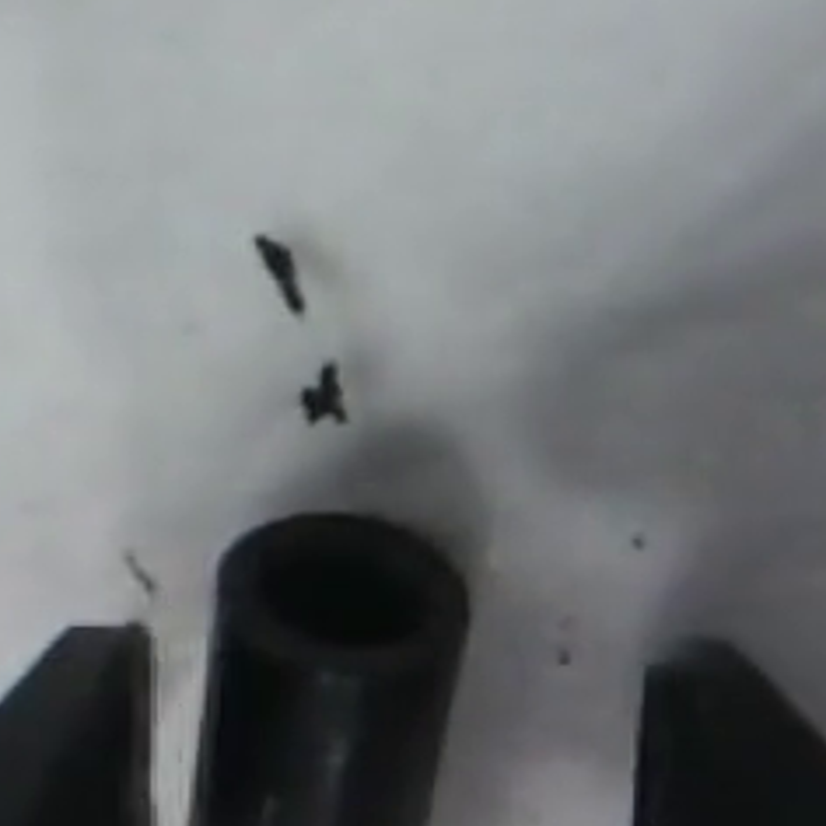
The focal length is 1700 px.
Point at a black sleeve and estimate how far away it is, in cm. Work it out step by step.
Pixel: (320, 768)
Endpoints: (198, 751), (434, 781)
Span in pixels = √((434 − 198)² + (781 − 751)²) = 238 px
True span ≈ 1.7 cm
Distance = focal length × true span ÷ span in pixels = 1700 × 1.7 ÷ 238 = 12.1 cm
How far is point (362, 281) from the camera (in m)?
0.116
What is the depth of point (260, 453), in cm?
12.4
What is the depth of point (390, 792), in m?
0.118
